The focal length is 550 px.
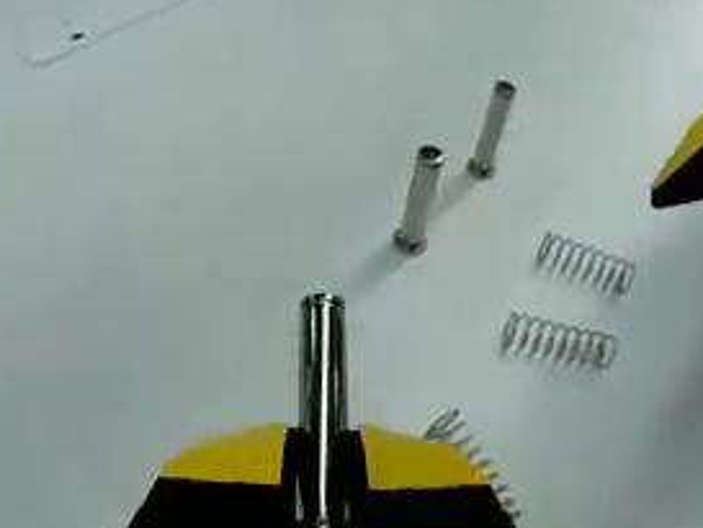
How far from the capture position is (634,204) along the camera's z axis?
0.300 m

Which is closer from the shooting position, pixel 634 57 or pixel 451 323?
pixel 451 323

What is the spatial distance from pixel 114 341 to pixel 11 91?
23.7cm

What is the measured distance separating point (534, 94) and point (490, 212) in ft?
0.430

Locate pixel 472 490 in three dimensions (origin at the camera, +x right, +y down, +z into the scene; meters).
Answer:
(0.020, 0.039, 0.086)

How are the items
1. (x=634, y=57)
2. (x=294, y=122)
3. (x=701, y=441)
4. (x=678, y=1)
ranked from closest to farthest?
1. (x=701, y=441)
2. (x=294, y=122)
3. (x=634, y=57)
4. (x=678, y=1)

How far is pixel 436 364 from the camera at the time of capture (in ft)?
0.759

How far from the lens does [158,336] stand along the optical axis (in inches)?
8.99

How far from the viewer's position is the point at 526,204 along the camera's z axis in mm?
294

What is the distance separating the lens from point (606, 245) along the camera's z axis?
10.99 inches

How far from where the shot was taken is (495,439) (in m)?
0.211

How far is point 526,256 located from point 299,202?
12.2 centimetres

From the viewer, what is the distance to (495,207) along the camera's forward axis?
0.954 ft

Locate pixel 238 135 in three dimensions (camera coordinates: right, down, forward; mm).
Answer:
(-68, -76, 313)

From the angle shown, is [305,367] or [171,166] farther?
[171,166]

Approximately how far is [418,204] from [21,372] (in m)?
0.195

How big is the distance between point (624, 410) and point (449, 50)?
0.959 ft

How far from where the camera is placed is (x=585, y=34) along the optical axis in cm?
43.4

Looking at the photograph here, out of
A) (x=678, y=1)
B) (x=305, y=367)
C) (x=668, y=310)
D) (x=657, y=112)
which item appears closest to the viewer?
(x=305, y=367)

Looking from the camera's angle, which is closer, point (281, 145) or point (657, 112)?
point (281, 145)

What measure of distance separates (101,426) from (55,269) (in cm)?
8.9

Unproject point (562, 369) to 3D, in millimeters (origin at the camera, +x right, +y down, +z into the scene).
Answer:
(95, 50, 232)

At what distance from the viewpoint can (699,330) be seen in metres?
0.246
